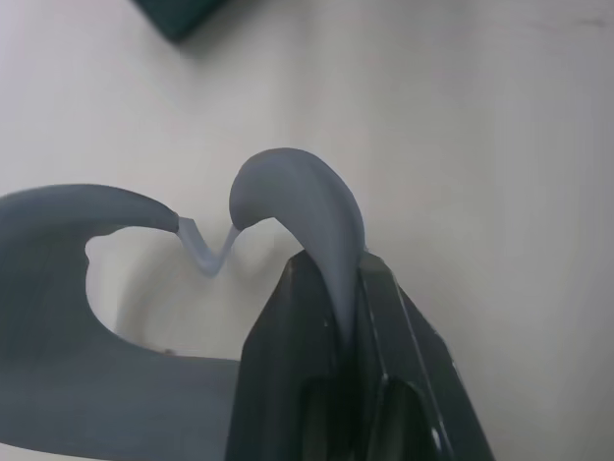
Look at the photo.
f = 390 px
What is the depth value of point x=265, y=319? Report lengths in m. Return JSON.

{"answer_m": 0.06}

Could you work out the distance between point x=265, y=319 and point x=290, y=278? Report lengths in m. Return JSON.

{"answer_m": 0.01}

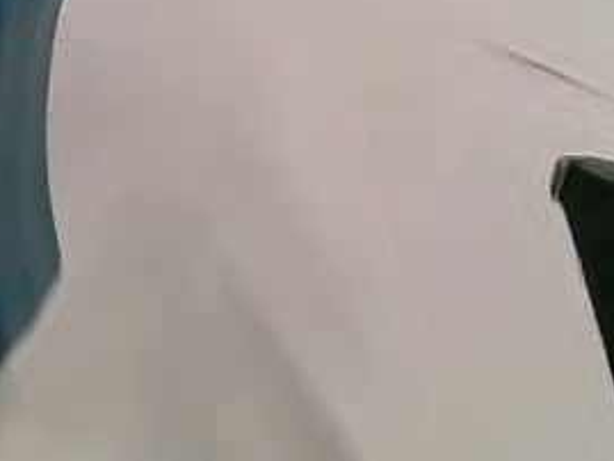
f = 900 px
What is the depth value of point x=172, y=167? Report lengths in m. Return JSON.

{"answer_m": 0.18}

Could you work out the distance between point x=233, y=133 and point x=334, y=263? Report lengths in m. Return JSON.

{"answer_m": 0.04}

